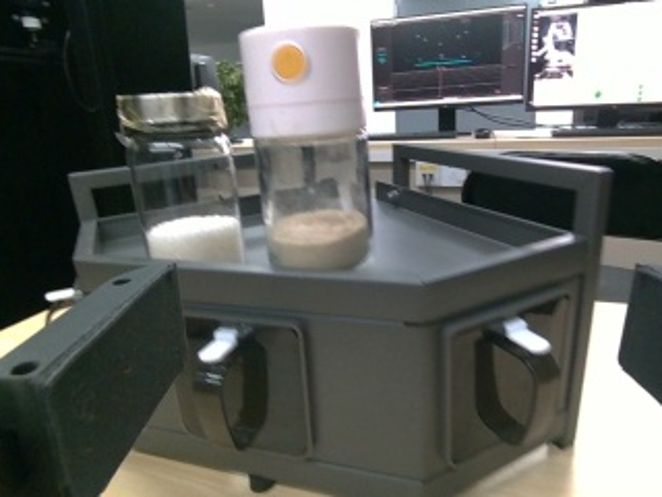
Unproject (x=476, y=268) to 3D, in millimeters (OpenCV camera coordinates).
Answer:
(65, 9, 195)

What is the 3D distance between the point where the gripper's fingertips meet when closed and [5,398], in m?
0.079

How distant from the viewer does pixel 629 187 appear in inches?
30.39

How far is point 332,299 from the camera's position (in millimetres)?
205

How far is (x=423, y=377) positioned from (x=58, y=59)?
1.719m

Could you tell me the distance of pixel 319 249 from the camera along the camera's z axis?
23.6cm

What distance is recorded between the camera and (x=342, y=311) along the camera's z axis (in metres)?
0.204

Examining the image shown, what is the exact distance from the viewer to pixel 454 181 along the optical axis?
5.061ft

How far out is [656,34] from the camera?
4.712ft

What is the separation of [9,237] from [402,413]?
62.45 inches

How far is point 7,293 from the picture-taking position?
1.430 metres

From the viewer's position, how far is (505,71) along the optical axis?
1706mm

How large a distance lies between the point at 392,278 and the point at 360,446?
9.0 cm

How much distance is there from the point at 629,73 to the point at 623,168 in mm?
1016

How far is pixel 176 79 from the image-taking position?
4.937ft

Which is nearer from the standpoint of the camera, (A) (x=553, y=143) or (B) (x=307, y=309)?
(B) (x=307, y=309)

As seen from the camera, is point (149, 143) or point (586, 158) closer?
point (149, 143)

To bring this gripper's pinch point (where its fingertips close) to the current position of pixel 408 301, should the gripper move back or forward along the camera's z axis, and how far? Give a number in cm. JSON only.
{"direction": "forward", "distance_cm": 7.8}

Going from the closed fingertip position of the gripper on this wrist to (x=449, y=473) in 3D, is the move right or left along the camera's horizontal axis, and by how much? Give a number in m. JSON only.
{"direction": "right", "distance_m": 0.043}

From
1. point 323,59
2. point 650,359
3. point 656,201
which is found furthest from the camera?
point 656,201

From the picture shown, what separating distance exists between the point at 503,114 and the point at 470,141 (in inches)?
18.24

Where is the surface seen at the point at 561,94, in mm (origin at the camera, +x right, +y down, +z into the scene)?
(857, -572, 1610)

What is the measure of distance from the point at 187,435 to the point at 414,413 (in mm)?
159

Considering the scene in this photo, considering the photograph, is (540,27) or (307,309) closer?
(307,309)

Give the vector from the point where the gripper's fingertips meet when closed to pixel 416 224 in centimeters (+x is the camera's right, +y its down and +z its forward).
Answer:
(5.2, -2.5, 24.0)

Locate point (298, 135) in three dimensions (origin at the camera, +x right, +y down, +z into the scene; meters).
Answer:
(-0.015, -0.055, 0.220)

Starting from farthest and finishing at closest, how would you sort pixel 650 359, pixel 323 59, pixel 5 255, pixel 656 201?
1. pixel 5 255
2. pixel 656 201
3. pixel 323 59
4. pixel 650 359
